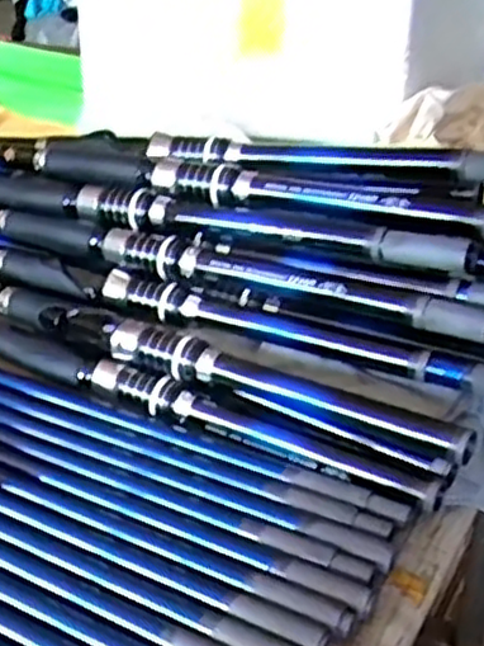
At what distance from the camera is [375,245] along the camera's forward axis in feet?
1.664

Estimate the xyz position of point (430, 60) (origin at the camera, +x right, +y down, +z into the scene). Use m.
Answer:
(0.190, -0.266, 0.912)

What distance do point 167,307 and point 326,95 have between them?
0.910ft

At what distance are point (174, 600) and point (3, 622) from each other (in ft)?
0.277

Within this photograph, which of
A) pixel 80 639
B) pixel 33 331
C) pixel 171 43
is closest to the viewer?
pixel 80 639

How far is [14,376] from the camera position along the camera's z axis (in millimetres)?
575

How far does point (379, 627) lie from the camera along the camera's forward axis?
0.402 metres

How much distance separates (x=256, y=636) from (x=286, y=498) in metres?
0.094

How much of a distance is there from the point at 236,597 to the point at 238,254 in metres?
0.242

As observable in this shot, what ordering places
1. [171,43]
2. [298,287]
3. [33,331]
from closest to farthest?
[298,287] → [33,331] → [171,43]

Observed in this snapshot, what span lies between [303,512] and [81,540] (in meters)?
0.120

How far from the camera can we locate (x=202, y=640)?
0.386 m

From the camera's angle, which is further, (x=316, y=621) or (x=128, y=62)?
(x=128, y=62)

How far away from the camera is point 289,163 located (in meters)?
0.600

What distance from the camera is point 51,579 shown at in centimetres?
42.1

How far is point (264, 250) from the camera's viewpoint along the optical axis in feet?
1.809

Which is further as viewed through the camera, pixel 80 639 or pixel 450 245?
pixel 450 245

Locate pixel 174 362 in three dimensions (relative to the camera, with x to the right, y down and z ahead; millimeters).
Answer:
(-42, 25, 526)

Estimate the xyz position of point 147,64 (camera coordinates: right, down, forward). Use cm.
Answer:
(-9.0, -24.2, 81.9)

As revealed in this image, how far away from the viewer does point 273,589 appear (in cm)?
40.8

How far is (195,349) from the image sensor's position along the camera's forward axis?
1.717ft

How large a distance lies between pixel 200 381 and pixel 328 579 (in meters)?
0.157

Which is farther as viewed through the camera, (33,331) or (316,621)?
(33,331)
